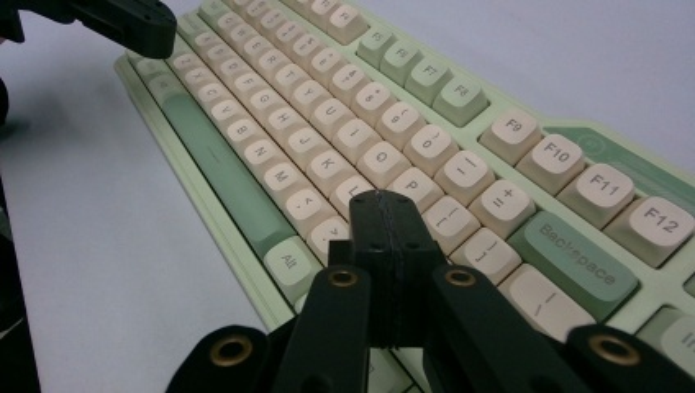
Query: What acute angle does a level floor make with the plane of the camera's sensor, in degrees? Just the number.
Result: 33
